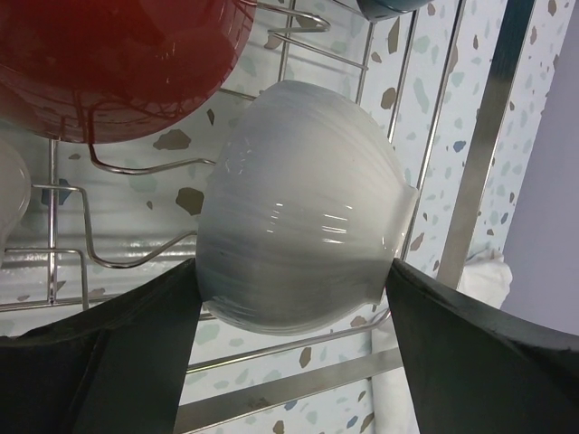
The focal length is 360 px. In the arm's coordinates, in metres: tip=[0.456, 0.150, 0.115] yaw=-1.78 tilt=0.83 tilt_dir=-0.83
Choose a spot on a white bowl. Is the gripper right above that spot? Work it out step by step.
White bowl: pixel (298, 235)
Where the gripper would land: (293, 265)
Gap right in the picture ≈ -0.013 m
Gap up in the picture ≈ 0.021 m
Picture right, in the arm's axes = (cos(yaw), sin(yaw)) = (cos(-1.78), sin(-1.78)) = (-0.208, -0.978)
Picture up, in the arm's axes = (-sin(yaw), cos(yaw)) = (0.978, -0.208)
Move = gap right * picture right + gap up * picture up = -0.013 * (-0.208, -0.978) + 0.021 * (0.978, -0.208) = (0.023, 0.008) m
Target = tip + move = (0.456, 0.150) + (0.023, 0.008) = (0.479, 0.158) m
Distance to move = sqrt(0.023^2 + 0.008^2) = 0.024 m
Lined up (within 0.02 m)? 0.024 >= 0.02, so no
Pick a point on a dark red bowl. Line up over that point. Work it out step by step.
Dark red bowl: pixel (118, 63)
Where the gripper would land: (293, 265)
Gap right in the picture ≈ -0.060 m
Gap up in the picture ≈ 0.072 m
Picture right, in the arm's axes = (cos(yaw), sin(yaw)) = (cos(-1.78), sin(-1.78)) = (-0.208, -0.978)
Picture up, in the arm's axes = (-sin(yaw), cos(yaw)) = (0.978, -0.208)
Move = gap right * picture right + gap up * picture up = -0.060 * (-0.208, -0.978) + 0.072 * (0.978, -0.208) = (0.083, 0.044) m
Target = tip + move = (0.456, 0.150) + (0.083, 0.044) = (0.539, 0.194) m
Distance to move = sqrt(0.083^2 + 0.044^2) = 0.094 m
Already lined up (within 0.02 m)? 0.094 >= 0.02, so no
